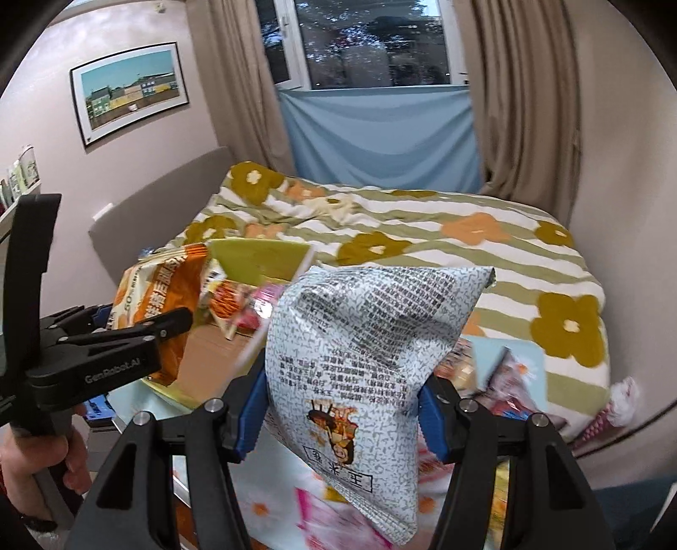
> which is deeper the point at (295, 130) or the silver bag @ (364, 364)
point at (295, 130)
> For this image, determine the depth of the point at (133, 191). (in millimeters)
990
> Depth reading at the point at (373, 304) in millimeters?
92
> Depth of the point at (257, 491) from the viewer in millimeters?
245
